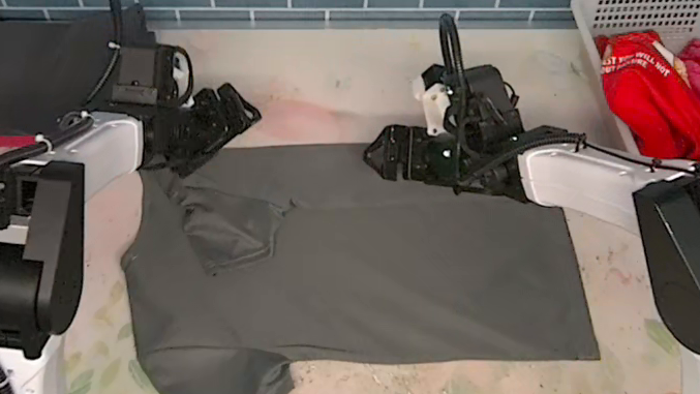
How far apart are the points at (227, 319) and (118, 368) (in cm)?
13.6
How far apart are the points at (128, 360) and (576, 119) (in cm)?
70.4
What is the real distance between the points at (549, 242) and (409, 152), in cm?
24.3
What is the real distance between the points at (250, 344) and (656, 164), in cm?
51.6
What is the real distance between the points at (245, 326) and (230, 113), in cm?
25.8
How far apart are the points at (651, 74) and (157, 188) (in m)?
0.667
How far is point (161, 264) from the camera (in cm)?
96.2
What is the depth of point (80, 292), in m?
0.596
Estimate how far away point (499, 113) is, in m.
0.811
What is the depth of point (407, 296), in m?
0.935
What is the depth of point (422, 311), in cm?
93.0
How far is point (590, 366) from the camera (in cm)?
88.3
